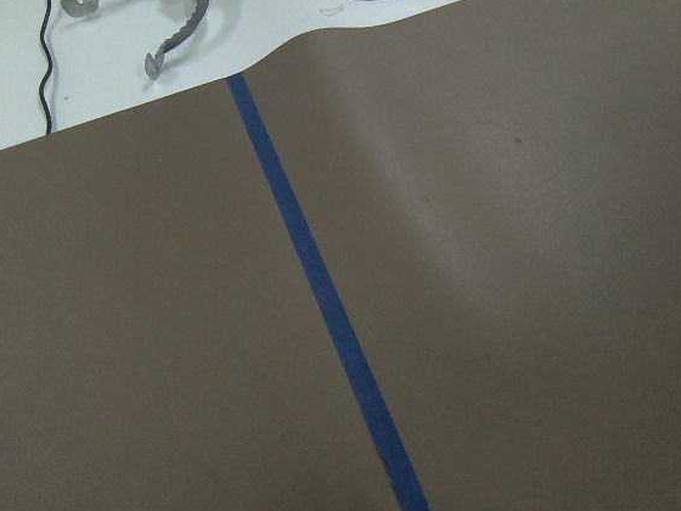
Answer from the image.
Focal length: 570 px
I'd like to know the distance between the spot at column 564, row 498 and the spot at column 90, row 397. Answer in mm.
191 mm

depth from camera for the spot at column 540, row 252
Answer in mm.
256 mm

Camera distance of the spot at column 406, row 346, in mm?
236 mm

